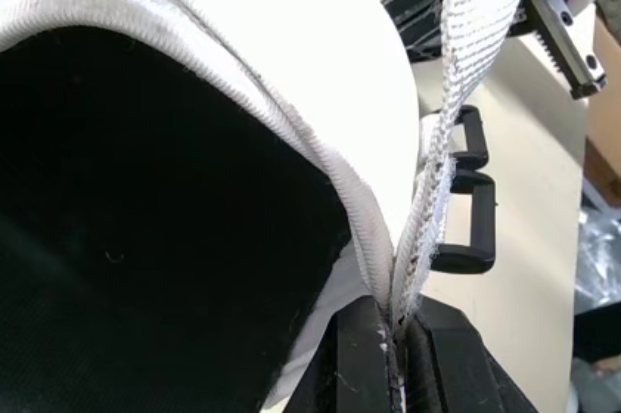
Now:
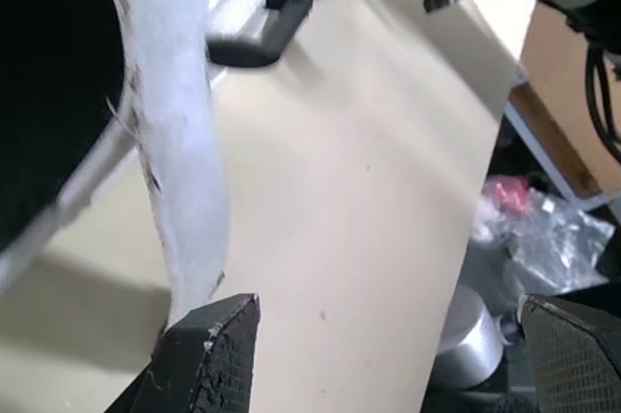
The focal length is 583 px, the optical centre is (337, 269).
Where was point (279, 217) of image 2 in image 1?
hidden
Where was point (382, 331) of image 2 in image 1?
out of view
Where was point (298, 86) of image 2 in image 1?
hidden
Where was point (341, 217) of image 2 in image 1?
hidden
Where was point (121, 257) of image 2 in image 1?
hidden
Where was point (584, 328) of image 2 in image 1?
on the gripper
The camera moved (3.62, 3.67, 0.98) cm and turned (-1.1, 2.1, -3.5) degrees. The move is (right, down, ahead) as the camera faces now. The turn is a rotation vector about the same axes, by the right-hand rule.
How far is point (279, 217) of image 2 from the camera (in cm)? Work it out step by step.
Same point in image 1: hidden, so can't triangulate
Estimated depth ≈ 19.0 cm
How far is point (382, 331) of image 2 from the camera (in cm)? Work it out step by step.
Same point in image 1: out of view, so can't triangulate
Estimated depth ≈ 20.3 cm
